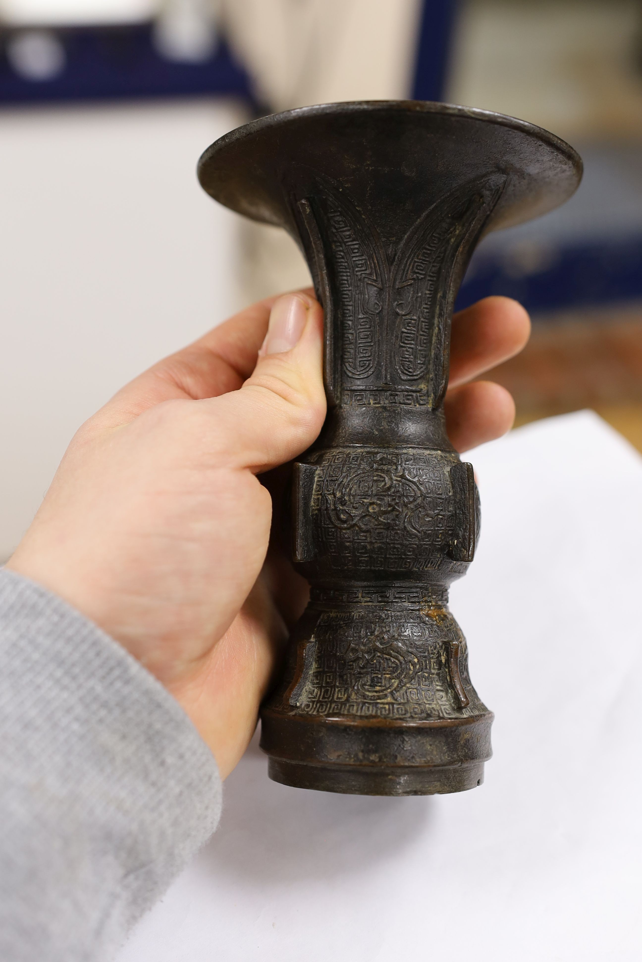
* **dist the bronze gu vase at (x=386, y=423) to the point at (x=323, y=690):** 7cm
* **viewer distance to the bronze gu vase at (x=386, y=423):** 32cm
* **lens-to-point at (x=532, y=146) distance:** 30cm
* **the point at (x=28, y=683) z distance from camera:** 28cm
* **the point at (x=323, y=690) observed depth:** 31cm
